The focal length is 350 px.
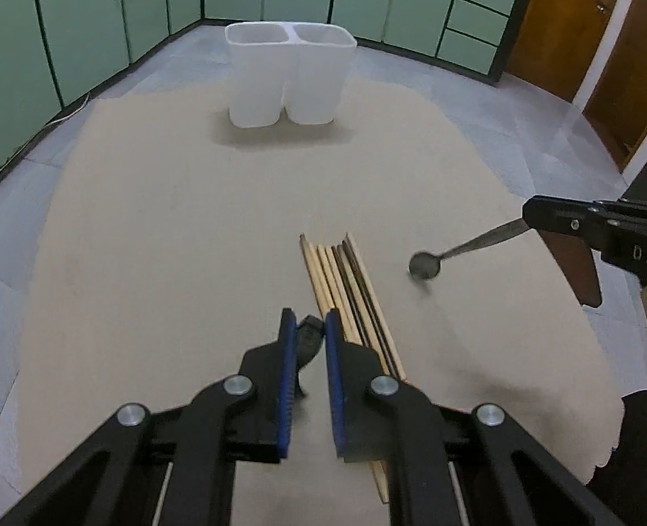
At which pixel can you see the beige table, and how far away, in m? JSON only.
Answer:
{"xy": [173, 228], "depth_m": 0.307}

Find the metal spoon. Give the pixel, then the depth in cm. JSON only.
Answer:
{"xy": [426, 265], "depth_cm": 30.7}

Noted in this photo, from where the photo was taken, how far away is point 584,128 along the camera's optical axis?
6.338 ft

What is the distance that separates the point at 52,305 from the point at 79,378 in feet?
0.259

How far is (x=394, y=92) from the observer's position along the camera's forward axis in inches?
20.61

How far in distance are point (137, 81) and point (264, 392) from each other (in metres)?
1.858

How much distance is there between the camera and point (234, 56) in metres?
0.320

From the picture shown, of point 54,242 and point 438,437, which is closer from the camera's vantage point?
point 438,437

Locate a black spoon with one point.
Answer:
[311,337]

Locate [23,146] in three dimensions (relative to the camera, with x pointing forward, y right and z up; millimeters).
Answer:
(969, -1252, 460)

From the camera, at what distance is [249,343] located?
0.844 ft

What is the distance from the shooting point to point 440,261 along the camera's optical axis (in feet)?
0.988

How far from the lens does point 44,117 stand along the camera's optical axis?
1.024 m

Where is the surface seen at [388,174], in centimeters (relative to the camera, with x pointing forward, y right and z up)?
(39.4, 7.7, 10.4)

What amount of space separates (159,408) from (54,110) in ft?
5.126

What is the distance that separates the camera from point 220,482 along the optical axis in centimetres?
5.0

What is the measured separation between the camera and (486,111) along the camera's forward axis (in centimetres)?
165.2

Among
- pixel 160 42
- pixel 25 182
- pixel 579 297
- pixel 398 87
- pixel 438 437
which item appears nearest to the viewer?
pixel 438 437

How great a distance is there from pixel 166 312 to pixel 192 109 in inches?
12.03

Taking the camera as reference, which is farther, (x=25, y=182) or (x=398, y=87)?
(x=25, y=182)

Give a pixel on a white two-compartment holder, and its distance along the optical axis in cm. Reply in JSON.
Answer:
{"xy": [290, 77], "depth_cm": 36.0}
